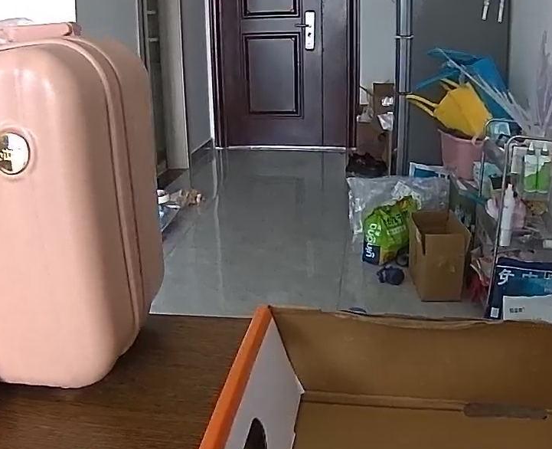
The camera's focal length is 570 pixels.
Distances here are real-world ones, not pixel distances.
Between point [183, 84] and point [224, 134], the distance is 90.5 cm.
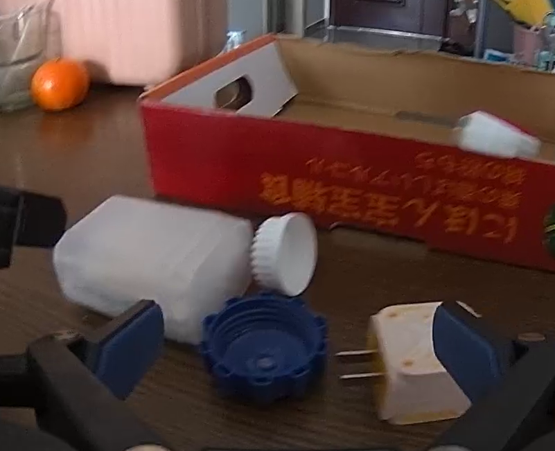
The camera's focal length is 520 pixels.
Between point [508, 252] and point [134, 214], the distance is 20.9 cm.
